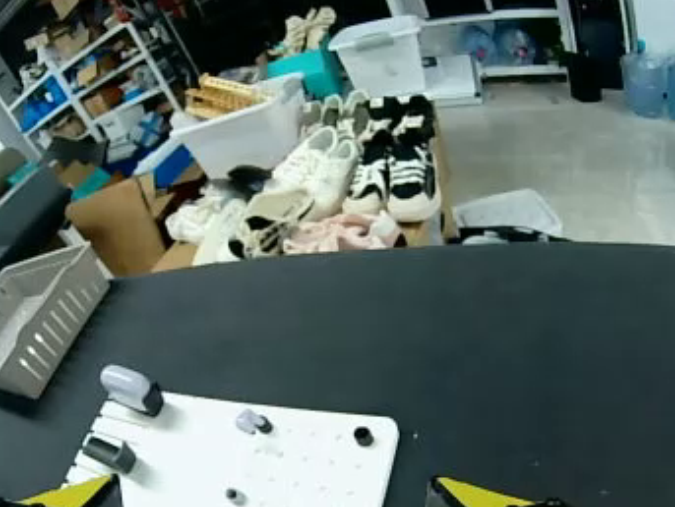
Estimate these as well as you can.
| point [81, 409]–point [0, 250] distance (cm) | 116.5 |
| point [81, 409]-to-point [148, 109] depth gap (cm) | 307.8 |
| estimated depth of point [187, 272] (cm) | 52.2 |
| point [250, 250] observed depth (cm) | 86.6 |
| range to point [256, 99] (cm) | 127.8 |
